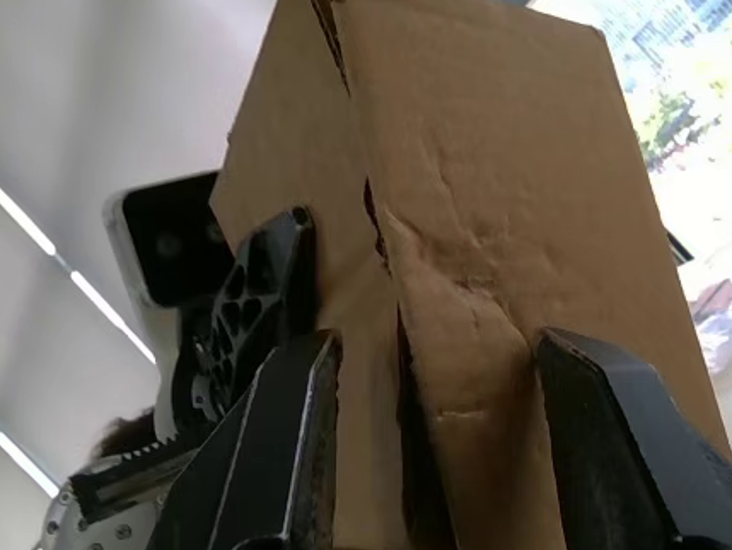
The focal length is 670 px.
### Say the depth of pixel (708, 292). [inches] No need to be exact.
21

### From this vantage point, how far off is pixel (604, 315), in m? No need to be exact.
0.11

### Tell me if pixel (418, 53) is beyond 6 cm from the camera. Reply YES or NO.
YES

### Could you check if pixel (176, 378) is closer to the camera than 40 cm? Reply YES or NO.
YES

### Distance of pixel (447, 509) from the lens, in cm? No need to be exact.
9

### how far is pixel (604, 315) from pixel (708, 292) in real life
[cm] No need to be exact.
48

